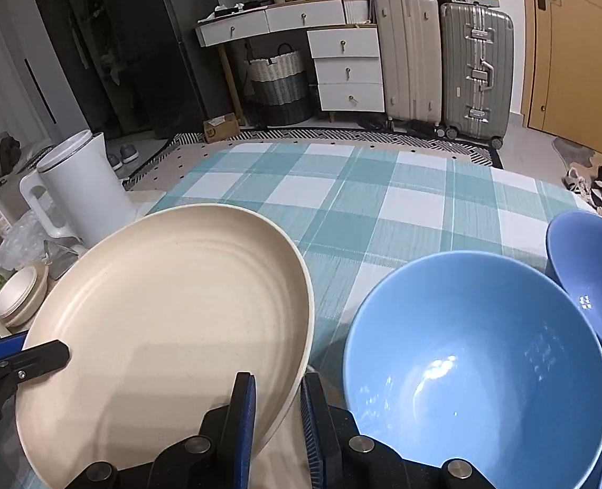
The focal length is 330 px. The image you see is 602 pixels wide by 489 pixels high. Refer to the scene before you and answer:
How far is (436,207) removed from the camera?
39.9 cm

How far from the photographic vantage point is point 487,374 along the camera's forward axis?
0.717ft

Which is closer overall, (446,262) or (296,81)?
(446,262)

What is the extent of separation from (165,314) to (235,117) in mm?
2110

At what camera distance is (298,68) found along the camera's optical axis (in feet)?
5.887

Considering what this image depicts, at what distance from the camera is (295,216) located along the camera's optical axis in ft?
1.428

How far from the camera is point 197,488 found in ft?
0.184

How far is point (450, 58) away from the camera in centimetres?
135.9

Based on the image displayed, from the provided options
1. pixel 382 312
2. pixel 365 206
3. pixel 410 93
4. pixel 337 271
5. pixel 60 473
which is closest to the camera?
pixel 60 473

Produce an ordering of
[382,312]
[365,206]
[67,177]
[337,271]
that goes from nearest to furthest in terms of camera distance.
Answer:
1. [382,312]
2. [337,271]
3. [365,206]
4. [67,177]

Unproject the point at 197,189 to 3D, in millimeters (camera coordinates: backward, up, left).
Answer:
(-543, 101, 179)

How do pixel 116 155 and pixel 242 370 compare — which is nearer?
pixel 242 370

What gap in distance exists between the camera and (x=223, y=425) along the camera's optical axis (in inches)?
3.25

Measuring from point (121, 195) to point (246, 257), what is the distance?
0.607m

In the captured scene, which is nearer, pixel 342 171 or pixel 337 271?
pixel 337 271

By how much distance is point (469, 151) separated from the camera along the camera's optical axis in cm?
151.9

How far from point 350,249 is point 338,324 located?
4.09 inches

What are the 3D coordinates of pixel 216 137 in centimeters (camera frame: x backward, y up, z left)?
(-202.1, 72.6, 53.8)

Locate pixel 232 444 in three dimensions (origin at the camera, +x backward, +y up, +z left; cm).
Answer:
(-7.1, -5.2, 1.7)

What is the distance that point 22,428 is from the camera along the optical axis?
0.110 metres

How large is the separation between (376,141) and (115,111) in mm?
2222

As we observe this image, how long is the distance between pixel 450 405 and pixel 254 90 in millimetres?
2108

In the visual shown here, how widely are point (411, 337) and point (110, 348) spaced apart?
0.696ft
